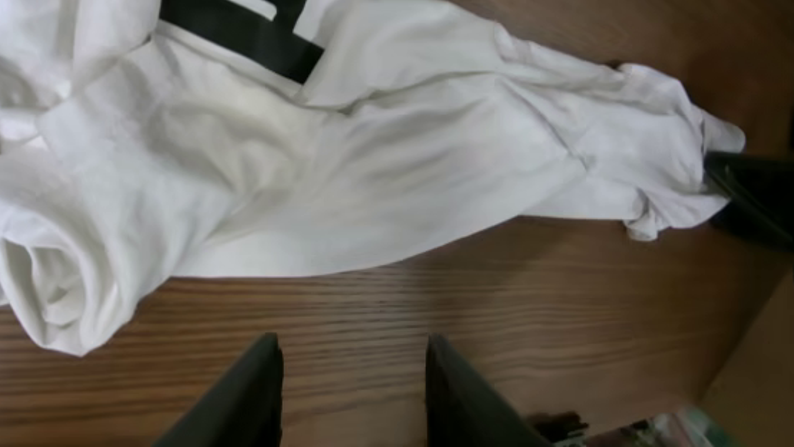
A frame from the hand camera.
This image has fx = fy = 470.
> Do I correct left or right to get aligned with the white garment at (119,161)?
left
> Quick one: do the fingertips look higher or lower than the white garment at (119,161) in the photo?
lower
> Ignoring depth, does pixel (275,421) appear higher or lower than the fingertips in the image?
lower
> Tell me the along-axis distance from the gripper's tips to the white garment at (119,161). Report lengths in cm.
9 cm
